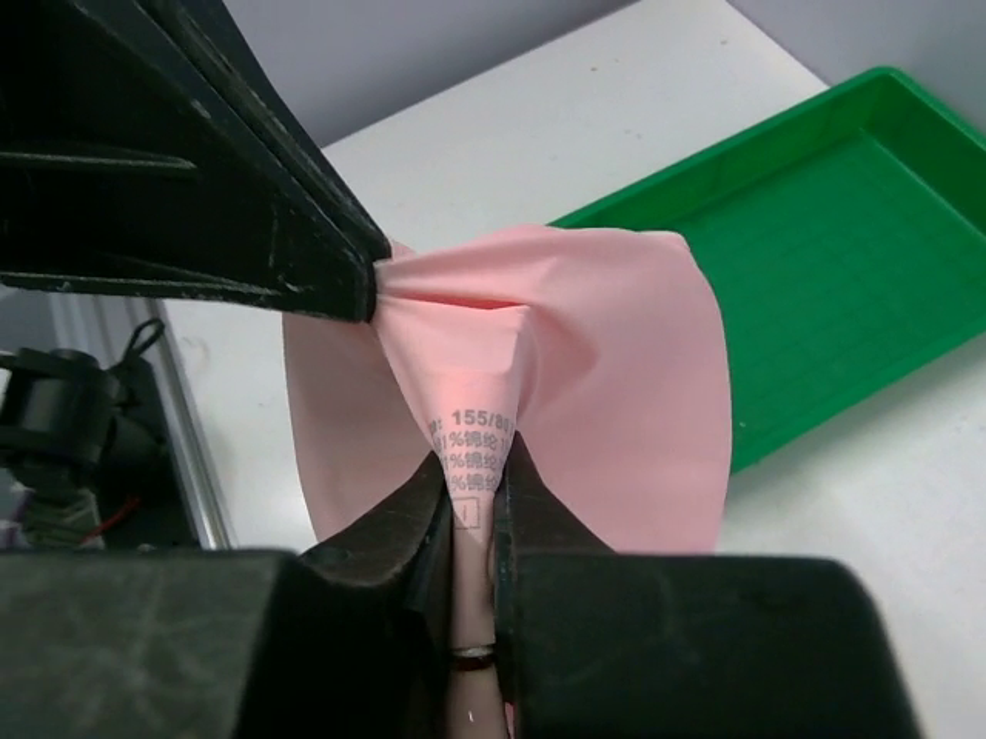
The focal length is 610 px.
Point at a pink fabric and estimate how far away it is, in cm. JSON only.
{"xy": [576, 339], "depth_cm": 14.7}
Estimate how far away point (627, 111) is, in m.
0.63
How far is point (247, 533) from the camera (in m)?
0.49
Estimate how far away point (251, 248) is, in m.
0.11
